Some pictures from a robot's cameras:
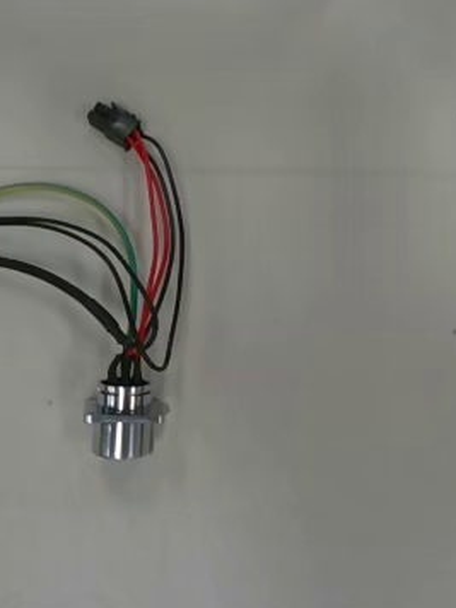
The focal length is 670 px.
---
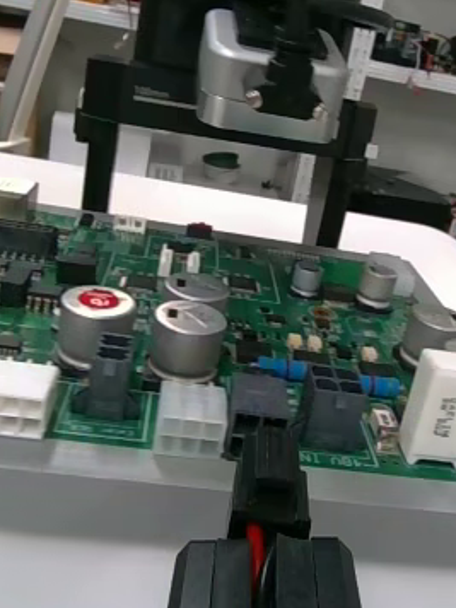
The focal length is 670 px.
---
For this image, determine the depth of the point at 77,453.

Approximately 14 centimeters

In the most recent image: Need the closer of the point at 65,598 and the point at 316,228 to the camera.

The point at 65,598

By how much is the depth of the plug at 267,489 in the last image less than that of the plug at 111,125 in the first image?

21 centimeters

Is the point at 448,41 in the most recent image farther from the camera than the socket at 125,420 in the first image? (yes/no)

Yes

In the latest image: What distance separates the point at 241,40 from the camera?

Approximately 18 centimeters

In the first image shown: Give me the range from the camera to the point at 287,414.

Approximately 31 centimeters

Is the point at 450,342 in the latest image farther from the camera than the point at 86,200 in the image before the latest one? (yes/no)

No

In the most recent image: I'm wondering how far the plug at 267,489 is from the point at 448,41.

Approximately 288 centimeters

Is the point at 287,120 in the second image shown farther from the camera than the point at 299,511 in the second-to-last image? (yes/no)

No

